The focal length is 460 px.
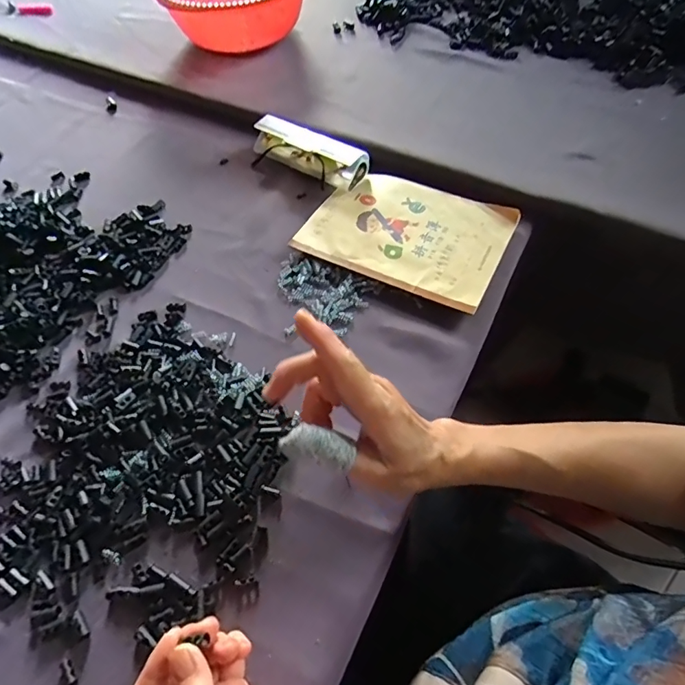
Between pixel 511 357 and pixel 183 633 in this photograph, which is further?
pixel 511 357

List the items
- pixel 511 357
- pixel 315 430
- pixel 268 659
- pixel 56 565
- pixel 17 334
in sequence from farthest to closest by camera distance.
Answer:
pixel 511 357, pixel 17 334, pixel 56 565, pixel 268 659, pixel 315 430

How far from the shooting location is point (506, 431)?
0.34m

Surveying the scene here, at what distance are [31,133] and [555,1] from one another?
780 millimetres

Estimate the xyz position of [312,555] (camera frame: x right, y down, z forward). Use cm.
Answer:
(-2.3, 16.0, 34.9)

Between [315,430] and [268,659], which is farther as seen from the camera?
[268,659]

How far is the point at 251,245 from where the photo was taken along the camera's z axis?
20.25 inches

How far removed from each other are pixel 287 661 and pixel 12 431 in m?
0.31

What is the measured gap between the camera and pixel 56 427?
1.336 ft

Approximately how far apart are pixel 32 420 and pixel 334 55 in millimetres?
630

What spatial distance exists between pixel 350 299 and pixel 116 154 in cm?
40.0

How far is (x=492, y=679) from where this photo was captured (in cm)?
28.2

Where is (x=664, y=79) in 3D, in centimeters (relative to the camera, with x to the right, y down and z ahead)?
(44.6, -36.5, 62.1)

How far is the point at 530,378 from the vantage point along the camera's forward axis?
73.1cm

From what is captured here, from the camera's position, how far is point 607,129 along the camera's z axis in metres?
0.62

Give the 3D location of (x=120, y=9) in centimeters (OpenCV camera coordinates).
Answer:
(-38.7, -58.1, 79.3)

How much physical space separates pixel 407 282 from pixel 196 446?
0.822 feet

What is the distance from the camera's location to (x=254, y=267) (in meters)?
0.50

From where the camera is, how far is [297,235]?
1.659 feet

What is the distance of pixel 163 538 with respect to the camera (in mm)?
359

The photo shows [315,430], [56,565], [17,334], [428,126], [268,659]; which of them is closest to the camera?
[315,430]

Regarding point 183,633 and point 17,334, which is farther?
point 17,334

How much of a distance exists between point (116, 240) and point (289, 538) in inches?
14.72
